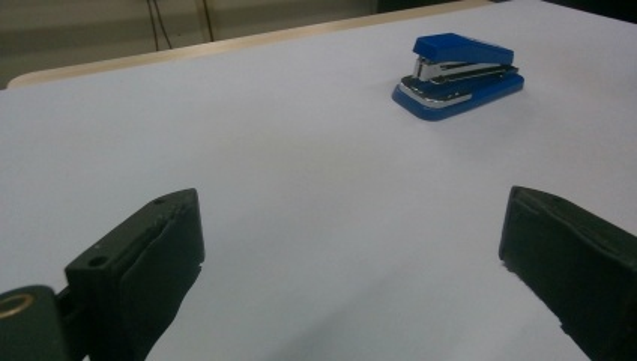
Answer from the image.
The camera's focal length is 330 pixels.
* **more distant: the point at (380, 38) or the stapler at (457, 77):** point at (380, 38)
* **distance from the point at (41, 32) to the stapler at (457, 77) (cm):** 134.4
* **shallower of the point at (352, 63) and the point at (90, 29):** point at (352, 63)
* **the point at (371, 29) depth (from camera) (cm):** 44.4
